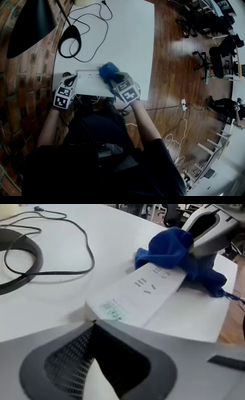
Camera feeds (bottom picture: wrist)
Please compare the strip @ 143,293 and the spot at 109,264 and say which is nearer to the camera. strip @ 143,293
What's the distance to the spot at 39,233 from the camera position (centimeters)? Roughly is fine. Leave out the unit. 25
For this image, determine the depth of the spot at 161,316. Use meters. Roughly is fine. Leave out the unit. 0.17
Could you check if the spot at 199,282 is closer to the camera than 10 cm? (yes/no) No.
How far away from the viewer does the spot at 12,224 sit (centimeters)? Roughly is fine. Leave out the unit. 25
